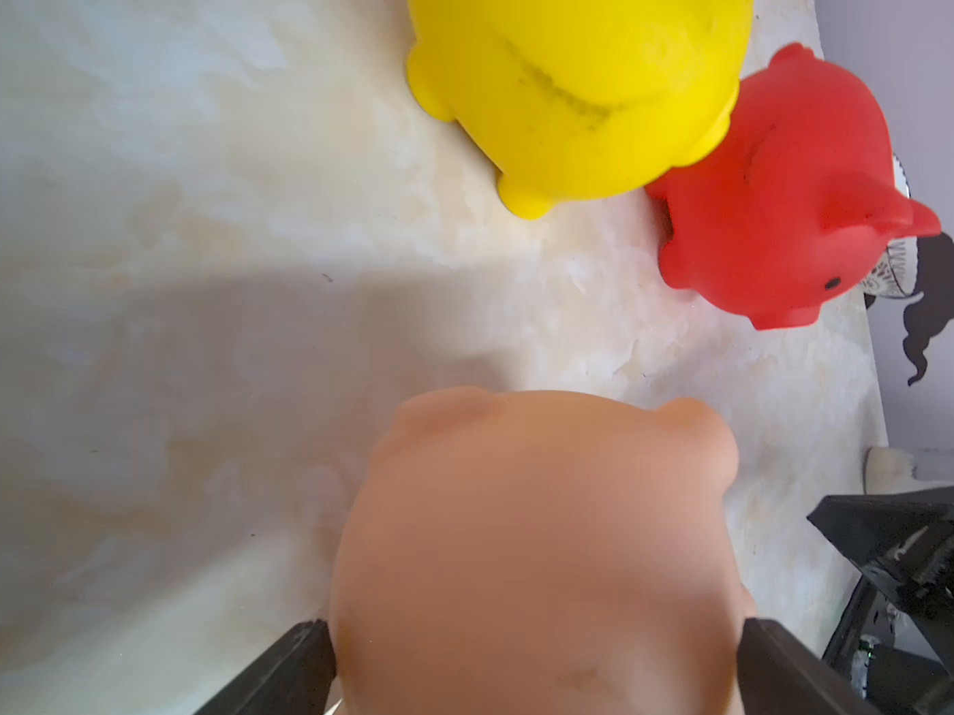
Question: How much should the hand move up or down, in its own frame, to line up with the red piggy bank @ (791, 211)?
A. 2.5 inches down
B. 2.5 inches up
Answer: B

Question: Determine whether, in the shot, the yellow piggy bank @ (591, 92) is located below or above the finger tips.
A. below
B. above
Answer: B

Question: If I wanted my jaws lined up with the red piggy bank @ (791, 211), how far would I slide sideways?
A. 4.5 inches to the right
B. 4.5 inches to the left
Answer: A

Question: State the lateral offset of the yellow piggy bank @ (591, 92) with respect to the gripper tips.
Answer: 0.7 inches to the right

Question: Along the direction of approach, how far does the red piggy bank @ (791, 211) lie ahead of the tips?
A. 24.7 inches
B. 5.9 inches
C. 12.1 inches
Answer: B

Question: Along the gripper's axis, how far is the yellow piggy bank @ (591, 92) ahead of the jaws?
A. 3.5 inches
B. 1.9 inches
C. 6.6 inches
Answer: A

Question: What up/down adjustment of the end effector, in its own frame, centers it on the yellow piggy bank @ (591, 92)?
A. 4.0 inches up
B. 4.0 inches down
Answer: A

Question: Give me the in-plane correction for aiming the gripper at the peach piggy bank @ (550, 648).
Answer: 0.1 inches to the right / 0.6 inches up

